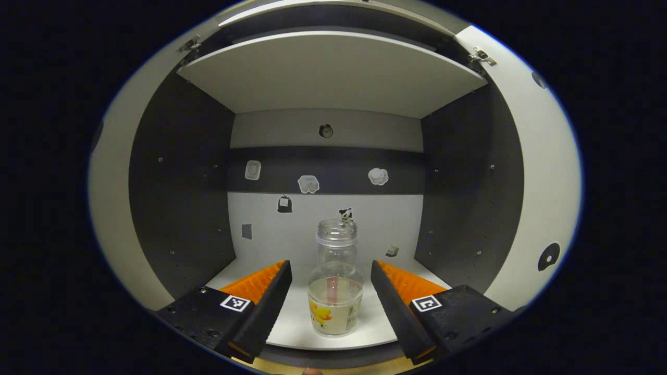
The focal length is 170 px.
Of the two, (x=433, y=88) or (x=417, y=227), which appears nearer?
(x=433, y=88)

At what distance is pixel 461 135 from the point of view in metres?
0.222

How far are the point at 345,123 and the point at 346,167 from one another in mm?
114

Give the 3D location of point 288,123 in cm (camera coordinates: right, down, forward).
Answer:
(-10.0, -17.1, 33.9)

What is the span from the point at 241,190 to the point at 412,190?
0.399 metres

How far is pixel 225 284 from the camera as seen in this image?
0.770ft

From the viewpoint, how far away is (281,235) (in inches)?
14.10

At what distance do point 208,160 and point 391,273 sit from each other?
0.360 metres

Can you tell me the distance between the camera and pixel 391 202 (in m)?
0.354

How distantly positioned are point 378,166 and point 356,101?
171mm

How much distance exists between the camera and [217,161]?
29.5cm

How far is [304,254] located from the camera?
1.189 ft

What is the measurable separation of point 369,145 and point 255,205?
0.299m

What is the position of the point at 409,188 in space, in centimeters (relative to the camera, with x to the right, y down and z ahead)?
(17.5, -0.3, 35.4)

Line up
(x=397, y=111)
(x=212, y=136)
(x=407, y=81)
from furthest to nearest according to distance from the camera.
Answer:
(x=397, y=111) → (x=212, y=136) → (x=407, y=81)

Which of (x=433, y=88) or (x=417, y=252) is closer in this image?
(x=433, y=88)

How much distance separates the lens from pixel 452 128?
9.55 inches

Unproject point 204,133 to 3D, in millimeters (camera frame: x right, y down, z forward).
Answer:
(-245, -122, 229)

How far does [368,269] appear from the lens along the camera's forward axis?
34.7 cm

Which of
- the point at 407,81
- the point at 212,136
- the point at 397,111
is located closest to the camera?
the point at 407,81

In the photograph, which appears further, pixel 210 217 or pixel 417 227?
pixel 417 227

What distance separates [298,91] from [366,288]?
0.463 meters

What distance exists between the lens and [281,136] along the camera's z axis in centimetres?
34.2
